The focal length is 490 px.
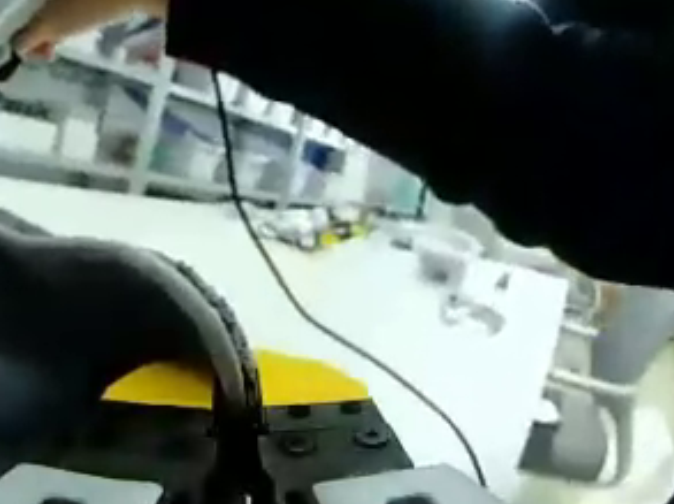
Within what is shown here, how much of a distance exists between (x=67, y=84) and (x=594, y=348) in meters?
3.06

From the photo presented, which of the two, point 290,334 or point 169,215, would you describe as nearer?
point 290,334

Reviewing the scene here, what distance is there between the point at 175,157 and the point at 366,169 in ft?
9.42

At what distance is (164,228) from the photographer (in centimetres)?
100.7

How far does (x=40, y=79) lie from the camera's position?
239.8cm

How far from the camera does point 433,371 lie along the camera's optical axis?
0.57m

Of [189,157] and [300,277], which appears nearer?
[300,277]

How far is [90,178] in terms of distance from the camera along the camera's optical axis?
294.5 cm

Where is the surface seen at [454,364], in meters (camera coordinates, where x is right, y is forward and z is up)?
(0.155, 0.611, -0.150)

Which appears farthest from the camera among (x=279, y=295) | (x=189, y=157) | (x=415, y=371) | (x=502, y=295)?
(x=189, y=157)

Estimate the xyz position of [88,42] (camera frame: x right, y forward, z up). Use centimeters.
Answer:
(-123.0, 203.1, 102.2)

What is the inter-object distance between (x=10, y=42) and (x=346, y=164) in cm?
522.6

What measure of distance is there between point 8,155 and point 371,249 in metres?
1.84

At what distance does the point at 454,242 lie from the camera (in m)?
1.22

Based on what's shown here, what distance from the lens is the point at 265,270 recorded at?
88.9 centimetres

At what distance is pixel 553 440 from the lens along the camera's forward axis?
97.1 cm

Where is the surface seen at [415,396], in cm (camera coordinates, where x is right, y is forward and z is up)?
(8.5, 48.6, -15.1)

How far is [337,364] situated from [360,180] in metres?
5.14

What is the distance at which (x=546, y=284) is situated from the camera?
157.5cm

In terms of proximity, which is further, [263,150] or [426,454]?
[263,150]

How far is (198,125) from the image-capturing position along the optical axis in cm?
375.2

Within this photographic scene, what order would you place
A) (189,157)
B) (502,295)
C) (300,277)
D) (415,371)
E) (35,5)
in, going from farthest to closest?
(189,157), (502,295), (300,277), (415,371), (35,5)

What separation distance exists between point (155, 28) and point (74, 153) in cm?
119.0
